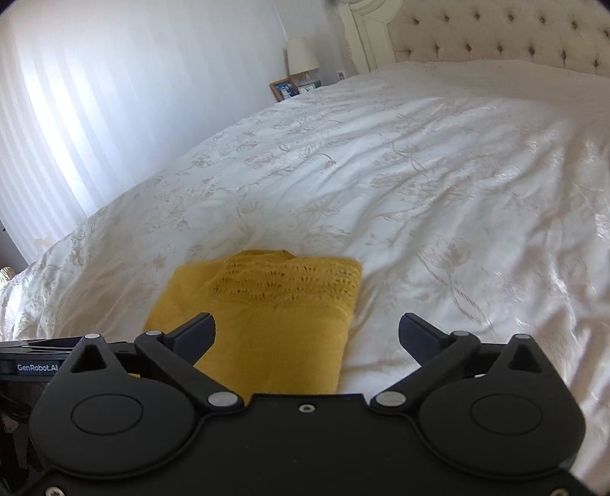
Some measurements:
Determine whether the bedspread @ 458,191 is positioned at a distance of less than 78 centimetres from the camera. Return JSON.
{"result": true}
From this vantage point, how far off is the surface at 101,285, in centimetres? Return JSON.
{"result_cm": 40.8}
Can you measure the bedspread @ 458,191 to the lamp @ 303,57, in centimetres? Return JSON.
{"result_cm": 167.4}
